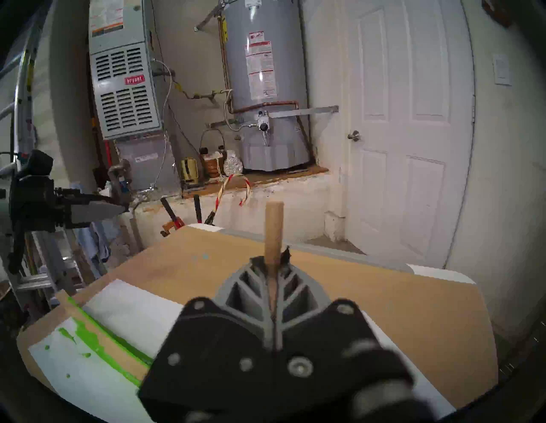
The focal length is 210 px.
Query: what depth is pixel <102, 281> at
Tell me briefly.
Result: Pixel <102, 281> sits 13.8 inches from the camera.
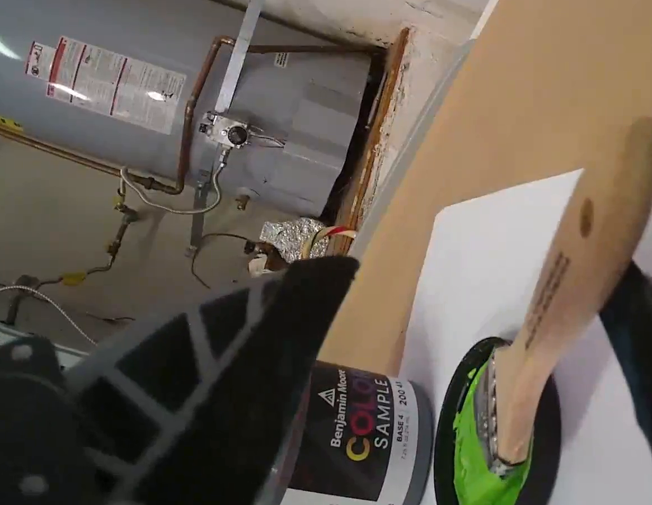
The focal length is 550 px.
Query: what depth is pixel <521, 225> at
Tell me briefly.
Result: Pixel <521, 225> sits 8.9 inches from the camera.
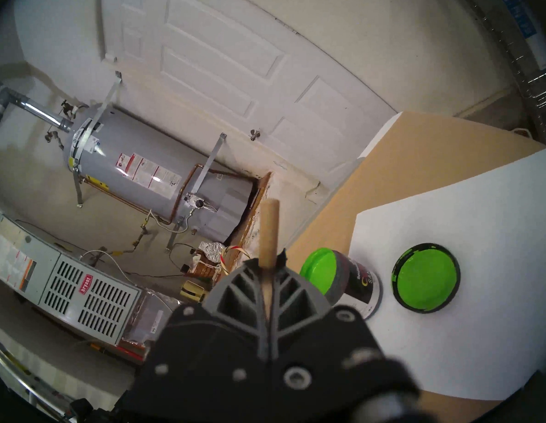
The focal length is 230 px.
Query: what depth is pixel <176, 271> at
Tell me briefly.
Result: Pixel <176, 271> sits 79.0 inches from the camera.
